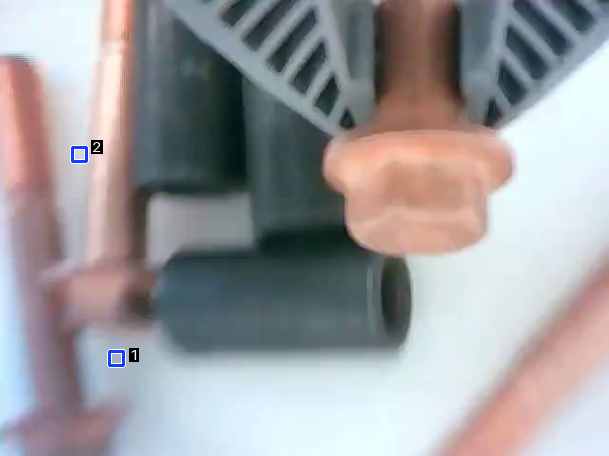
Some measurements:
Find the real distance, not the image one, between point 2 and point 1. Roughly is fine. 7 centimetres
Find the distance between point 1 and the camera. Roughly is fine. 14 centimetres
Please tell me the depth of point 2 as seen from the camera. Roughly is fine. 14 centimetres
